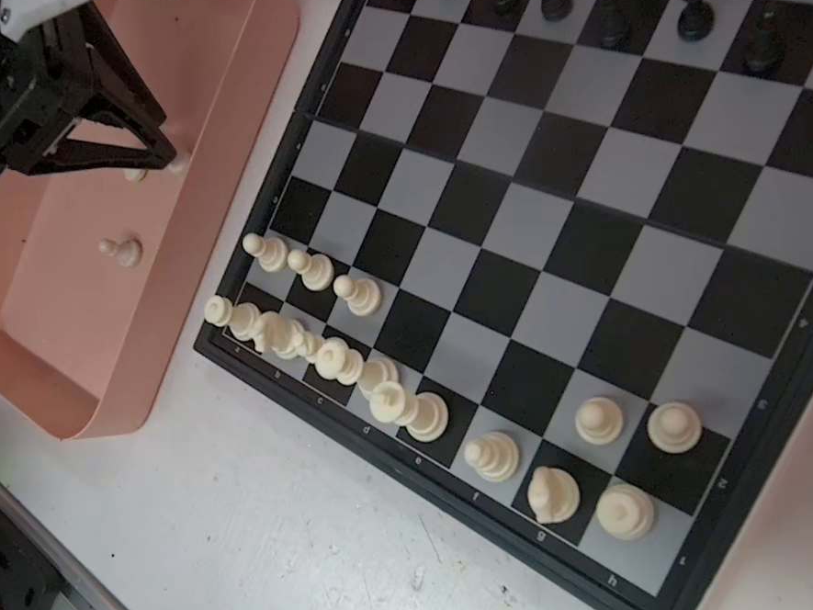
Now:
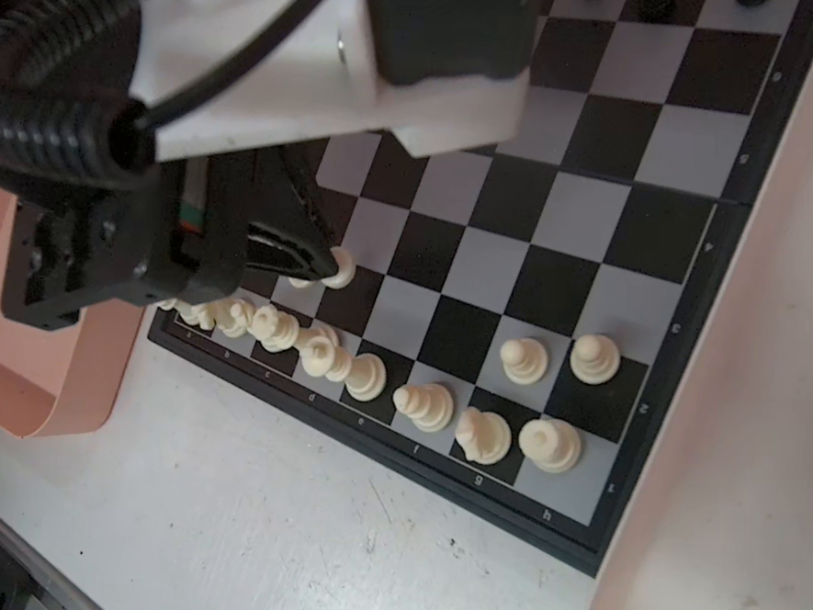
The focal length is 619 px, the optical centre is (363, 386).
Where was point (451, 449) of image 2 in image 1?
[514, 502]
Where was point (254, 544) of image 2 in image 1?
[295, 567]
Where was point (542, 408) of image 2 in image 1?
[613, 470]
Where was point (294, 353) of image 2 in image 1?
[353, 385]
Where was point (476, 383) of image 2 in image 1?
[543, 436]
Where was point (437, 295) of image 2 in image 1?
[506, 339]
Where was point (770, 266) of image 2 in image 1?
out of view
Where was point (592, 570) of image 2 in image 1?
out of view
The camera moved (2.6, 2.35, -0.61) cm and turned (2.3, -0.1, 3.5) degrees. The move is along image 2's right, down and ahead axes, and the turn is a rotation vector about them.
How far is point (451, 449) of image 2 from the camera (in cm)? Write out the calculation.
Same point in image 1: (514, 502)
Lens distortion: small
With the camera's turn undone = (514, 502) rotated by (-2.3, 0.1, -3.5) degrees = (524, 518)
Parallax in x = 524 - 451 = 73 px
Pixels from centre = 524 - 363 = 161 px
Depth = (focal length · move right - pixels from centre · move ahead) / parallax = (619 · 2.6 - 161 · (-0.61)) / 73 = (1609.4 - (-98.21)) / 73 = 1707.61 / 73 = 23.4 cm
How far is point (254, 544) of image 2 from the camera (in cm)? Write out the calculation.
Same point in image 1: (295, 567)
Lens distortion: small, but non-square pixels can throw off triangulation
Estimated depth ≈ 30.1 cm
